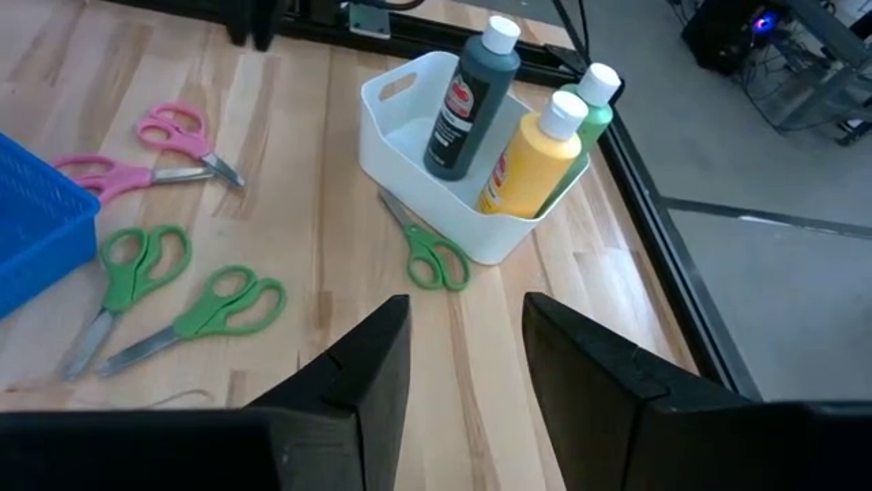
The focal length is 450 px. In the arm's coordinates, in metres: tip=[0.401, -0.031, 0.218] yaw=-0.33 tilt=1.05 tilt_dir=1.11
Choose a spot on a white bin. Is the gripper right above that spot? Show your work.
White bin: pixel (507, 235)
Spot straight below the gripper: below the picture
Gap right in the picture ≈ 0.093 m
Gap up in the picture ≈ 0.185 m
Picture right, in the arm's axes = (cos(yaw), sin(yaw)) = (cos(-0.33), sin(-0.33)) = (0.946, -0.324)
Picture up, in the arm's axes = (-sin(yaw), cos(yaw)) = (0.324, 0.946)
Move = gap right · picture right + gap up · picture up = 0.093 · (0.946, -0.324) + 0.185 · (0.324, 0.946) = (0.148, 0.145) m
Target = tip + move = (0.401, -0.031) + (0.148, 0.145) = (0.549, 0.114) m
Distance to move = √(0.148² + 0.145²) = 0.207 m
Lined up (within 0.02 m)? 0.207 ≥ 0.02, so no
